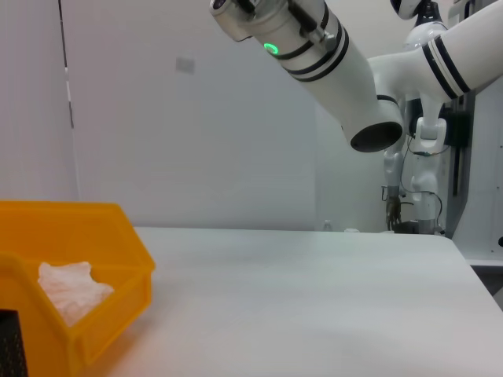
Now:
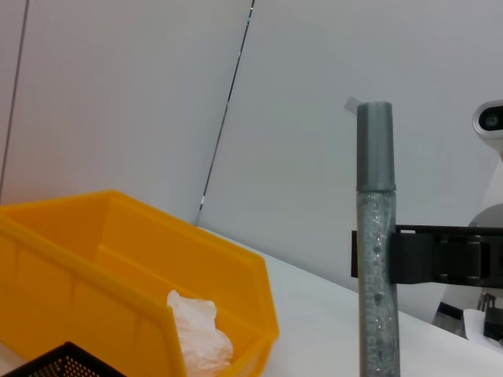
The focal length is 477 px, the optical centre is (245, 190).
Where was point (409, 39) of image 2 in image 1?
out of view
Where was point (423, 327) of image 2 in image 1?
[305, 234]
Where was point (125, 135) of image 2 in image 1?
out of view
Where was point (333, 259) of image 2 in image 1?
[217, 209]
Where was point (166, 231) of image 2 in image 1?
[21, 216]
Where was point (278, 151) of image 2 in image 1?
[133, 130]
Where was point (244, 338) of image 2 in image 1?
[125, 280]
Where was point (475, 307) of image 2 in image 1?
[387, 229]
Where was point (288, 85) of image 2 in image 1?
[118, 65]
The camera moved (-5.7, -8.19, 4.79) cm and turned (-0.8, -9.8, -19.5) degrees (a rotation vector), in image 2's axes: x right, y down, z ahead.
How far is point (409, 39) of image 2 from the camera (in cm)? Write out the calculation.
Same point in image 1: out of view, so can't triangulate
Depth ≈ 66.5 cm
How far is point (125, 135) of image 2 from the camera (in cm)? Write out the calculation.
Same point in image 1: out of view, so can't triangulate
Depth ≈ 56.7 cm
